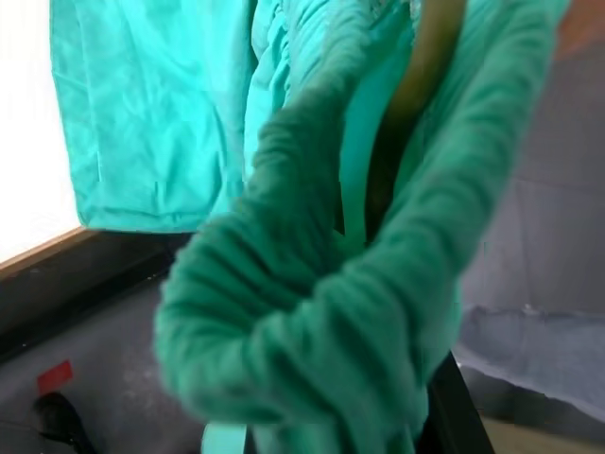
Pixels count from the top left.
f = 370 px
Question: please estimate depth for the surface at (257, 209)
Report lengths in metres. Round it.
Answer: 0.06 m

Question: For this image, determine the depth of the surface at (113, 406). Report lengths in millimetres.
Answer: 728 mm

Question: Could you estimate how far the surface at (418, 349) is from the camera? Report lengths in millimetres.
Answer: 55 mm

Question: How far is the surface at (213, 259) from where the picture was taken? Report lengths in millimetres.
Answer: 60 mm

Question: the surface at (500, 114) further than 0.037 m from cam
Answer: yes

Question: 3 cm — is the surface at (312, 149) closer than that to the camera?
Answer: no

